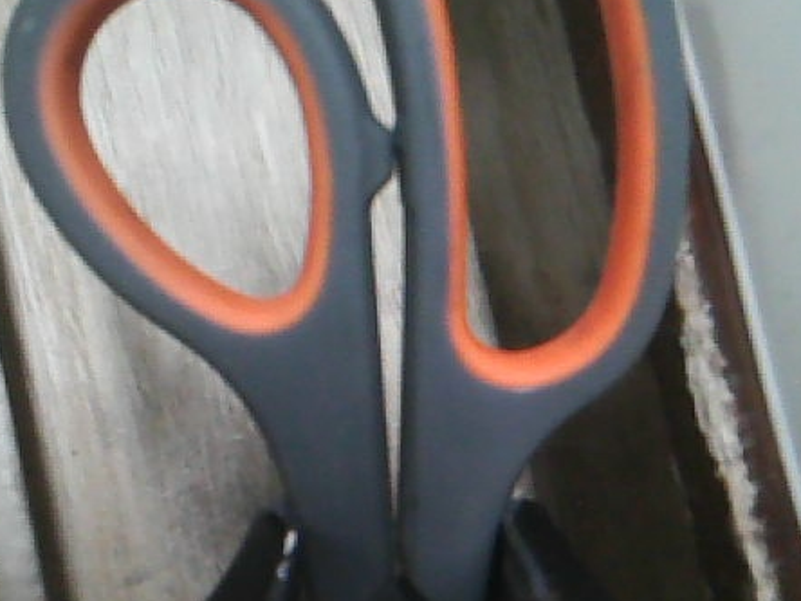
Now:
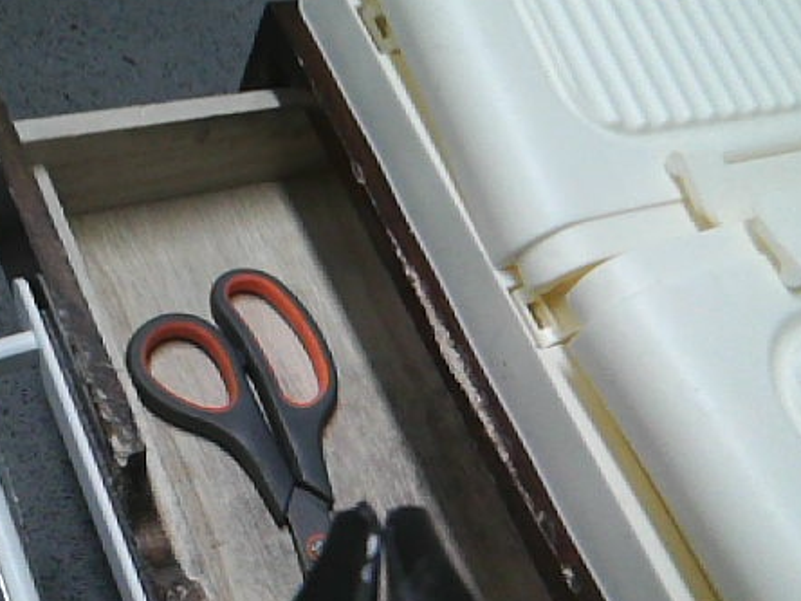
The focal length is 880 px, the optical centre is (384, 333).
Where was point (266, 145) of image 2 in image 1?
out of view
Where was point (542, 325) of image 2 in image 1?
out of view
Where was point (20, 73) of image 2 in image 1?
out of view
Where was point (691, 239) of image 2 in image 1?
out of view
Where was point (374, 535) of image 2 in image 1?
on the gripper
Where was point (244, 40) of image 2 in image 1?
out of view
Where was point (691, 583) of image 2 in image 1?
out of view
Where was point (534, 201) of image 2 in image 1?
out of view
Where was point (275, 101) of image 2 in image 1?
out of view
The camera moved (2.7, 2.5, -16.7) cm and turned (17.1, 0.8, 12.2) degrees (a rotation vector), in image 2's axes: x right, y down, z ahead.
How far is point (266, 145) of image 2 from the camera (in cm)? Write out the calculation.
In image 1: out of view, so can't triangulate
Estimated depth: about 36.9 cm
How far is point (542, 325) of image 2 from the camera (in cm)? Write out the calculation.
In image 1: out of view, so can't triangulate
Estimated depth: about 27.0 cm
